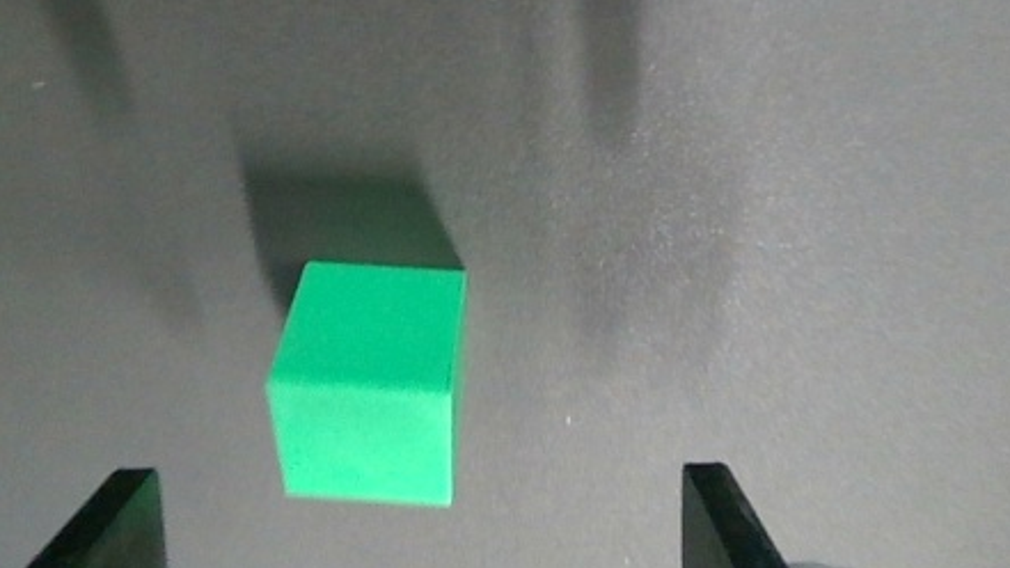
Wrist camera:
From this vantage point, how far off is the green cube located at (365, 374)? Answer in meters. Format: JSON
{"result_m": 0.165}
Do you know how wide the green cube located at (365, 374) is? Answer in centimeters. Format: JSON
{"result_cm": 3.5}
